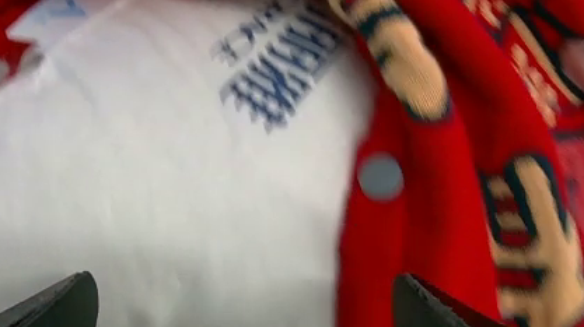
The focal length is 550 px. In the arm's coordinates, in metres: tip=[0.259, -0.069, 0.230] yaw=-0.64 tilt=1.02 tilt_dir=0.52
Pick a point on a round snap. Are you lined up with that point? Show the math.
Round snap: pixel (381, 178)
Where the gripper would land if it went straight down: (195, 272)
Offset right in the picture: about 0.047 m
Offset up in the picture: about 0.031 m
Picture right, in the arm's axes = (cos(yaw), sin(yaw)) = (cos(-0.64), sin(-0.64)) = (0.802, -0.597)
Picture up, in the arm's axes = (-sin(yaw), cos(yaw)) = (0.597, 0.802)
Move = offset right * picture right + offset up * picture up = 0.047 * (0.802, -0.597) + 0.031 * (0.597, 0.802) = (0.056, -0.003) m
New position = tip + move = (0.259, -0.069) + (0.056, -0.003) = (0.315, -0.072) m
Distance to move = sqrt(0.056^2 + (-0.003)^2) = 0.056 m
Lined up (within 0.02 m)? 0.056 >= 0.02, so no
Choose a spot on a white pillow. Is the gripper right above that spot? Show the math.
White pillow: pixel (122, 164)
Where the gripper would land if it went straight down: (195, 272)
Offset right in the picture: about -0.019 m
Offset up in the picture: about 0.036 m
Picture right, in the arm's axes = (cos(yaw), sin(yaw)) = (cos(-0.64), sin(-0.64)) = (0.802, -0.597)
Picture up, in the arm's axes = (-sin(yaw), cos(yaw)) = (0.597, 0.802)
Move = offset right * picture right + offset up * picture up = -0.019 * (0.802, -0.597) + 0.036 * (0.597, 0.802) = (0.006, 0.040) m
New position = tip + move = (0.259, -0.069) + (0.006, 0.040) = (0.265, -0.029) m
Distance to move = sqrt(0.006^2 + 0.040^2) = 0.040 m
Lined up (within 0.02 m)? 0.040 >= 0.02, so no
